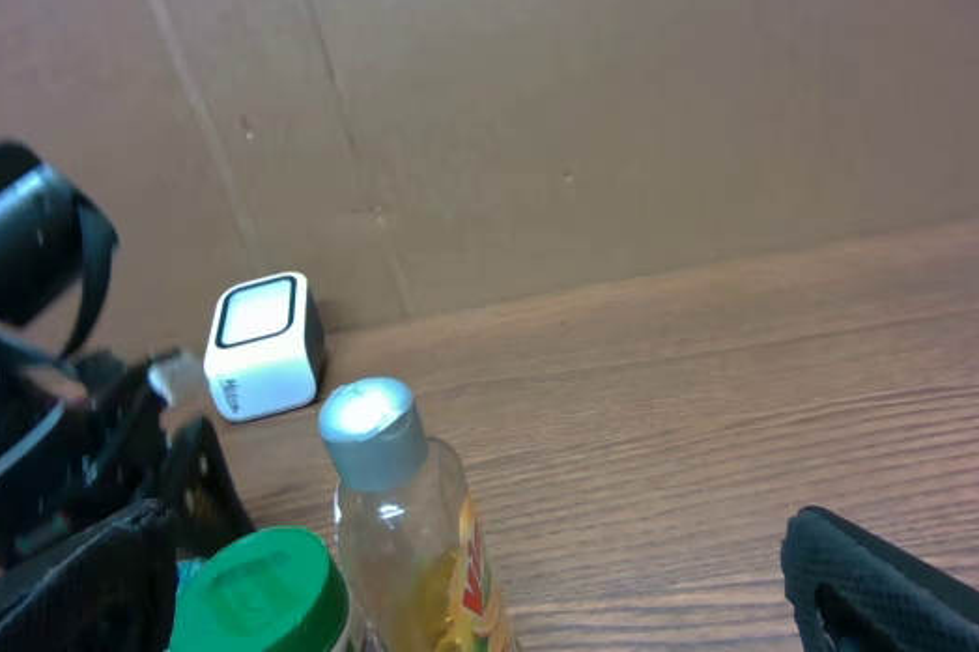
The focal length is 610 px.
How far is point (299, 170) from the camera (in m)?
0.601
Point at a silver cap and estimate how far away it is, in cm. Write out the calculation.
Location: (370, 425)
Edges: (355, 382), (391, 488)
Size in the image = sqrt((391 - 355)**2 + (488 - 382)**2) = 112 px
Physical size ~ 3.5 cm
Depth = focal length * physical size / size in the image = 610 * 3.5 / 112 = 19.1 cm
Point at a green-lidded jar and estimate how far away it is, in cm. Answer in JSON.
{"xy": [262, 602], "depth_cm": 23.3}
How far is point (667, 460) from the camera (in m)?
0.372
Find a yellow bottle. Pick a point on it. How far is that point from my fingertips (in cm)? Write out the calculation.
Where the fingertips would meet: at (493, 535), depth ~ 9.5 cm
Yellow bottle: at (411, 538), depth ~ 19.3 cm
Ahead = object depth - fingertip depth = 19.3 - 9.5 = 9.8 cm
Right of the fingertips ~ -2.6 cm
Down from the fingertips ~ 3.7 cm
Distance = sqrt(ahead**2 + right**2 + down**2) = sqrt(9.8**2 + (-2.6)**2 + 3.7**2) = 10.8 cm
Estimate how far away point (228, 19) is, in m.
0.543
